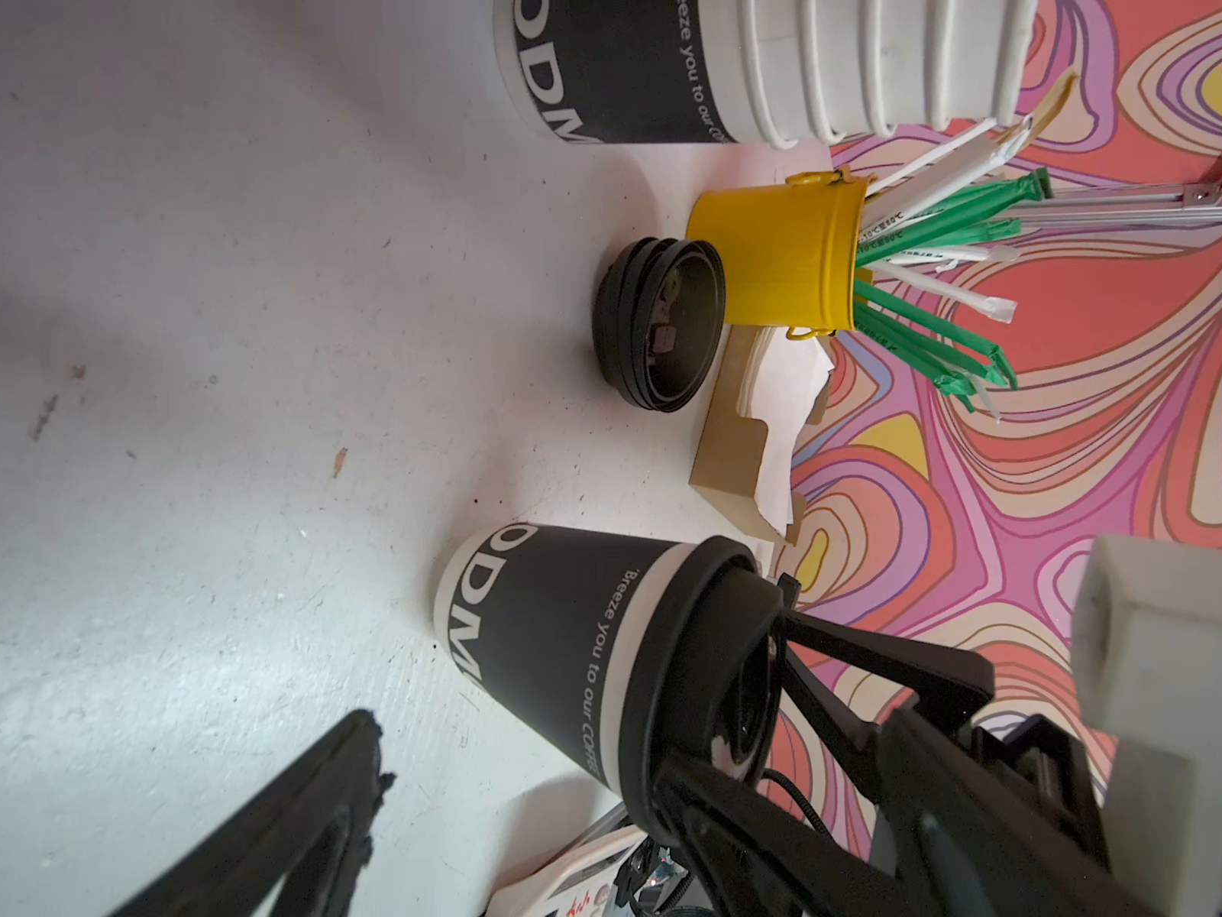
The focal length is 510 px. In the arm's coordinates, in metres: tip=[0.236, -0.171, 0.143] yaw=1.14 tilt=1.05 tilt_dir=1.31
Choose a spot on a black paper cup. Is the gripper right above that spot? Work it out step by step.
Black paper cup: pixel (558, 626)
Spot straight below the gripper: (260, 558)
Offset right in the image: about 0.049 m
Offset up in the image: about -0.027 m
Image right, in the arm's axes = (cos(yaw), sin(yaw)) = (cos(1.14), sin(1.14)) = (0.418, 0.909)
Image up, in the arm's axes = (-sin(yaw), cos(yaw)) = (-0.909, 0.418)
Move = offset right * image right + offset up * image up = 0.049 * (0.418, 0.909) + (-0.027) * (-0.909, 0.418) = (0.045, 0.033) m
New position = tip + move = (0.236, -0.171) + (0.045, 0.033) = (0.281, -0.138) m
Distance to move = sqrt(0.045^2 + 0.033^2) = 0.056 m
Lined up (within 0.02 m)? 0.056 >= 0.02, so no
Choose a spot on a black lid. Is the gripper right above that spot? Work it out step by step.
Black lid: pixel (700, 626)
Spot straight below the gripper: (260, 558)
Offset right in the image: about 0.062 m
Offset up in the image: about -0.019 m
Image right, in the arm's axes = (cos(yaw), sin(yaw)) = (cos(1.14), sin(1.14)) = (0.418, 0.909)
Image up, in the arm's axes = (-sin(yaw), cos(yaw)) = (-0.909, 0.418)
Move = offset right * image right + offset up * image up = 0.062 * (0.418, 0.909) + (-0.019) * (-0.909, 0.418) = (0.043, 0.048) m
New position = tip + move = (0.236, -0.171) + (0.043, 0.048) = (0.279, -0.123) m
Distance to move = sqrt(0.043^2 + 0.048^2) = 0.064 m
Lined up (within 0.02 m)? 0.064 >= 0.02, so no
